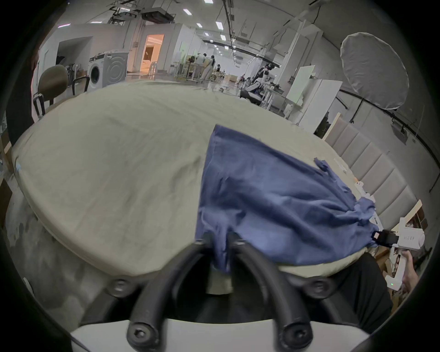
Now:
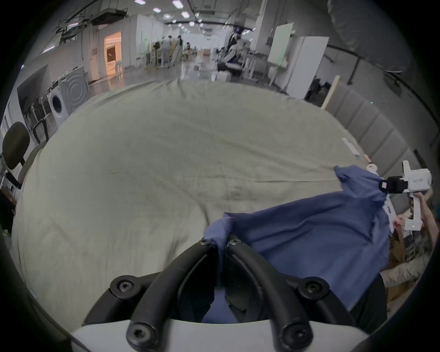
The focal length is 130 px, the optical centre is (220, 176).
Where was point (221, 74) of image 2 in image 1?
[242, 99]
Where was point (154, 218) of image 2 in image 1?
[198, 129]
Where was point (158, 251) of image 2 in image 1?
[197, 139]
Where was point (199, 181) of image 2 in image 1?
[226, 127]
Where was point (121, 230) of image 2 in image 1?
[174, 128]
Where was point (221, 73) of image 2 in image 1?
[243, 99]
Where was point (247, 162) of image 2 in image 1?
[255, 132]
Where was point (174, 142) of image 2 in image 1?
[212, 112]
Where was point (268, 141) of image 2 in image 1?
[270, 131]
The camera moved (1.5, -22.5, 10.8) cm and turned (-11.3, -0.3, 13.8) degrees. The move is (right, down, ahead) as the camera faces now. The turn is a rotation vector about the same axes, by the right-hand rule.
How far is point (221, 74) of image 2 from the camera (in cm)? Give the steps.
In image 1: (242, 99)
Lens distortion: too large to triangulate
Estimated depth: about 237.0 cm
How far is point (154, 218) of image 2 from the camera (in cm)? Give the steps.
In image 1: (198, 129)
Lens distortion: too large to triangulate
Estimated depth: about 17.8 cm
